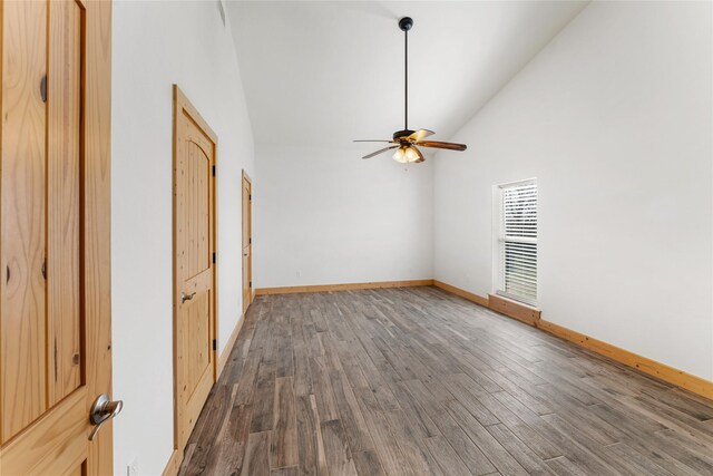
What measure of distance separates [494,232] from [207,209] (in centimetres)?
417

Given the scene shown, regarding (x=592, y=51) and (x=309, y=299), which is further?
(x=309, y=299)

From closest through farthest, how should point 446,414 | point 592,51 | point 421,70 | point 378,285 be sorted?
1. point 446,414
2. point 592,51
3. point 421,70
4. point 378,285

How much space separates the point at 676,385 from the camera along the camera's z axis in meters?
2.58

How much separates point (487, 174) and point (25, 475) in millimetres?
5373

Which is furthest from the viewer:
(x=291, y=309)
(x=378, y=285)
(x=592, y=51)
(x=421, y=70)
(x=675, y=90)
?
(x=378, y=285)

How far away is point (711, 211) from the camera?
2426 millimetres

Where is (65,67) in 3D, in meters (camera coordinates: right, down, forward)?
(-0.59, -0.34, 0.62)

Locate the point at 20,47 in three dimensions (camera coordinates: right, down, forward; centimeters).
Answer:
(-56, -32, 51)

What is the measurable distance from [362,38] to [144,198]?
10.9ft

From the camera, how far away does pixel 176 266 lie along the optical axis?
1.71 meters

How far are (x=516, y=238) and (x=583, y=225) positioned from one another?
3.68 ft

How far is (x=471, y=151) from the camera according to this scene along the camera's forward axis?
5344 mm

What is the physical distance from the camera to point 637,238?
293cm

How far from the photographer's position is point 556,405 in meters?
2.28

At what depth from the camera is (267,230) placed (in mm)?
5922

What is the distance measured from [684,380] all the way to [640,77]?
2.71 metres

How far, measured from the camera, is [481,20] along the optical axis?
3.47 meters

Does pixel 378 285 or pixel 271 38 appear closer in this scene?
pixel 271 38

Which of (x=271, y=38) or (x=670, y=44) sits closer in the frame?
(x=670, y=44)

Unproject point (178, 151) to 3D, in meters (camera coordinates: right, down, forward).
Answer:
(-1.02, -0.50, 1.75)

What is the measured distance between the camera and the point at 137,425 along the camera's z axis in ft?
4.12

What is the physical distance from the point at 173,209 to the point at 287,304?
3.71 m
